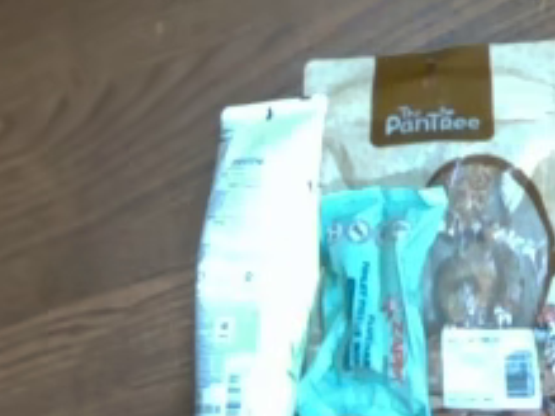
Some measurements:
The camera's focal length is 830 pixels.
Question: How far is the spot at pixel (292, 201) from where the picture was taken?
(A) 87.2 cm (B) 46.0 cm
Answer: (B) 46.0 cm

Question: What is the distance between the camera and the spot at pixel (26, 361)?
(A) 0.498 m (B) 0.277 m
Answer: (A) 0.498 m

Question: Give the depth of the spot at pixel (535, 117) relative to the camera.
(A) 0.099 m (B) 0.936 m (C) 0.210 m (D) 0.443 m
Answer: (D) 0.443 m

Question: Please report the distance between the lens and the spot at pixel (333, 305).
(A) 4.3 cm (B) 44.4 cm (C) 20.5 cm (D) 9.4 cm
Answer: (B) 44.4 cm

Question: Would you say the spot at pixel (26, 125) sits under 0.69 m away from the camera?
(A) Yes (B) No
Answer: (A) Yes

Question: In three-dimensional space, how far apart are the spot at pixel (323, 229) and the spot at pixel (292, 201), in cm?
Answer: 2.3 cm.

